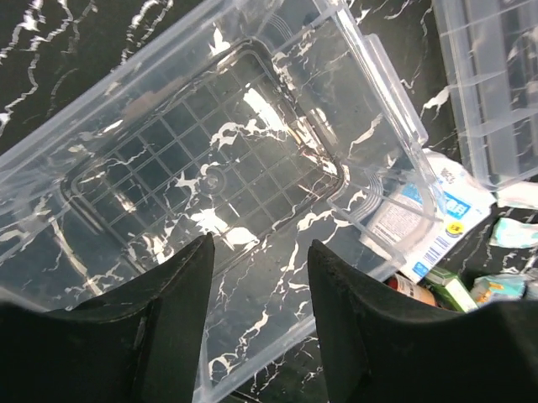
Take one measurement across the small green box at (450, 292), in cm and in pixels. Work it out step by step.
True size ≈ 2.4 cm
Edges: (444, 299), (461, 282)
Size in pixels = sqrt((461 - 444)^2 + (299 - 282)^2) = 24 px
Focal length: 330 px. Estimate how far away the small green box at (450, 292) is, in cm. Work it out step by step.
Depth = focal length * true size / size in pixels = 330 * 2.4 / 24 = 33.0 cm
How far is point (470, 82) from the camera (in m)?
0.27
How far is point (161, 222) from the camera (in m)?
0.28
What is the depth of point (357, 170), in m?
0.30
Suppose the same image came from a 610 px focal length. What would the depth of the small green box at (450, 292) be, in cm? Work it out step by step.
Depth = focal length * true size / size in pixels = 610 * 2.4 / 24 = 61.0 cm
